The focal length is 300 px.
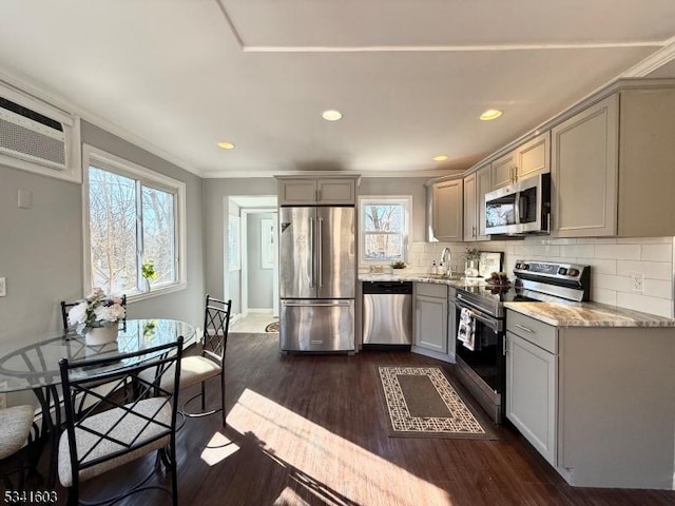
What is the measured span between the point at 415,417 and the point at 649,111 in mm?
2392

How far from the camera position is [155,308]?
10.8ft

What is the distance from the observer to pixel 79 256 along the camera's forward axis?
7.91 feet

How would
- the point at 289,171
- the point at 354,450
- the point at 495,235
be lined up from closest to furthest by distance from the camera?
the point at 354,450, the point at 495,235, the point at 289,171

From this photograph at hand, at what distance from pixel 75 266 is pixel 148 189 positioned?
1.27m

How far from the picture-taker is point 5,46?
5.41 feet

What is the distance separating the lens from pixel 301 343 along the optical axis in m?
3.64

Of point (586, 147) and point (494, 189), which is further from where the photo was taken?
point (494, 189)

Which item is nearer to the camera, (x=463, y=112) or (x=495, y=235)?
(x=463, y=112)

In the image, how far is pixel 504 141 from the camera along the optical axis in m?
3.10

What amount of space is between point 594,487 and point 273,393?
2.26m

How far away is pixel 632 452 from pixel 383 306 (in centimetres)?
236

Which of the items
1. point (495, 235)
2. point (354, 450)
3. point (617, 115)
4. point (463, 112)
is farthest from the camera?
point (495, 235)

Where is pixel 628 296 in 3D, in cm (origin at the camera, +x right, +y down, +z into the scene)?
(182, 27, 190)

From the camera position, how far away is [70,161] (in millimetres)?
2307

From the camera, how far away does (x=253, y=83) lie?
1989 millimetres

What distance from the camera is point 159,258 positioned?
11.6 feet

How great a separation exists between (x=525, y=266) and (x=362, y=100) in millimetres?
2134

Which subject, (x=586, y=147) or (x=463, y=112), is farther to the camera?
(x=463, y=112)

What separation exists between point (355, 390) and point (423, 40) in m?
2.66

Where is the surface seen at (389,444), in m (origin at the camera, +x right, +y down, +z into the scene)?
(0.35, 1.28, 2.03)

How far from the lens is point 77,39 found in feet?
5.17

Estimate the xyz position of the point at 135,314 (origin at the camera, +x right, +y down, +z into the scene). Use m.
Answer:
(-1.97, 0.60, 2.96)
